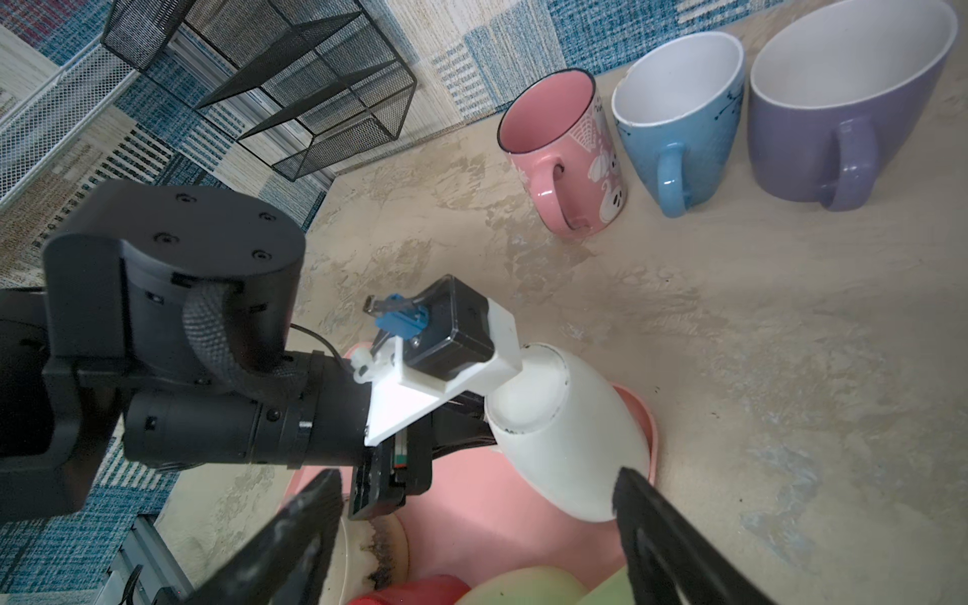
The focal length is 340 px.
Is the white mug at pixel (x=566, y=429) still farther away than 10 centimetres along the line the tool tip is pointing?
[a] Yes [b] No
[b] No
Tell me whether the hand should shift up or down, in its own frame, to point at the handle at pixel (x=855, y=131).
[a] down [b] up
[b] up
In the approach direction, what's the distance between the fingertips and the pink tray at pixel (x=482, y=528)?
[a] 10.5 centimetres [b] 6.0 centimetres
[a] 10.5 centimetres
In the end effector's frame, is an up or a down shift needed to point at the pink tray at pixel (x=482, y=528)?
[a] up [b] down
[b] down
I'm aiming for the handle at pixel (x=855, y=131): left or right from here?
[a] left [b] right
[b] right
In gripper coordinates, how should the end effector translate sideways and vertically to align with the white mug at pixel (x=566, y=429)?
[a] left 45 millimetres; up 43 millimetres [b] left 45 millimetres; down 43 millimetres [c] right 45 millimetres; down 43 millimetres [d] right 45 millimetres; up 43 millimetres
[c] right 45 millimetres; down 43 millimetres
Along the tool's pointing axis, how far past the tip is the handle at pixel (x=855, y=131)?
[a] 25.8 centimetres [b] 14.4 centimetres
[b] 14.4 centimetres
